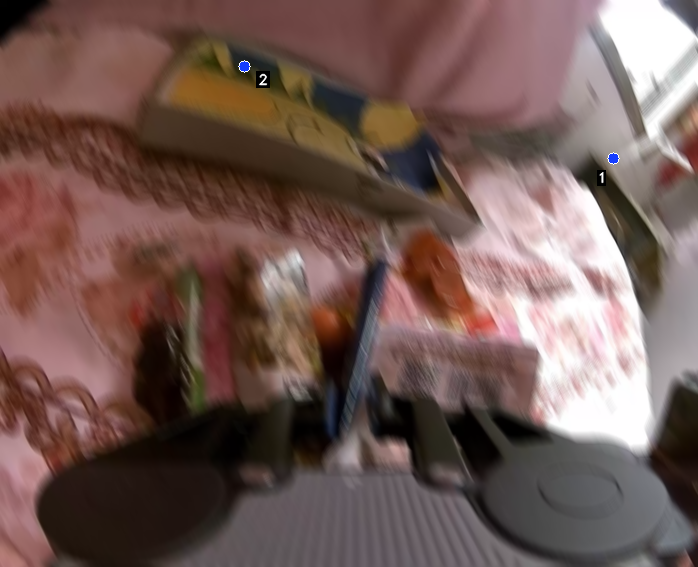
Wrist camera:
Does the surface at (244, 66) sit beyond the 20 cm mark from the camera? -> yes
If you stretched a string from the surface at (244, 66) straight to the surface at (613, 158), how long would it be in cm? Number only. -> 128.1
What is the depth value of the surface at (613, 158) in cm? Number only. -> 84.6
